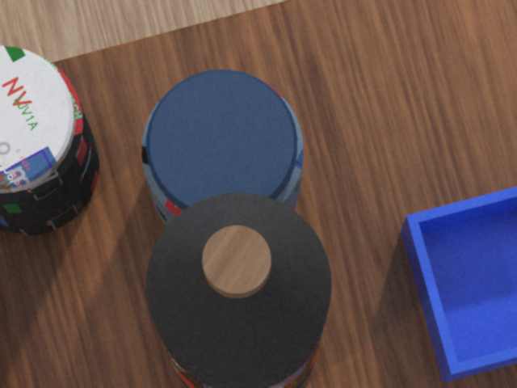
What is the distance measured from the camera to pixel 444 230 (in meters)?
1.211

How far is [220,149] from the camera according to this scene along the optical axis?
110.5 centimetres

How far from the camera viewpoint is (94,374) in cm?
119.9

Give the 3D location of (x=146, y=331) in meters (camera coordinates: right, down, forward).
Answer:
(-0.065, 0.080, 1.203)

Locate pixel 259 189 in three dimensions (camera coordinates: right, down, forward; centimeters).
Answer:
(0.1, -0.2, 110.1)

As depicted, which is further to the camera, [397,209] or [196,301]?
[397,209]

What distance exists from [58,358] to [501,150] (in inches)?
11.35

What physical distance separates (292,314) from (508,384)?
289mm

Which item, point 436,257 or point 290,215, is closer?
point 290,215

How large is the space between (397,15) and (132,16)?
0.994m

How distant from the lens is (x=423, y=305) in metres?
1.194

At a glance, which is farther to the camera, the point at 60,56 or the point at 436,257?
the point at 60,56

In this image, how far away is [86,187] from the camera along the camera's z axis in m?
1.178

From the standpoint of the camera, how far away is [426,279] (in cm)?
115.5

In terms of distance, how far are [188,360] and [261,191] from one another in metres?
0.160

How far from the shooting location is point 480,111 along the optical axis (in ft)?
4.024

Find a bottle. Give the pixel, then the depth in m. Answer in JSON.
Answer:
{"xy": [240, 293], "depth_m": 0.895}

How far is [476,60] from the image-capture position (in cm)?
123.2
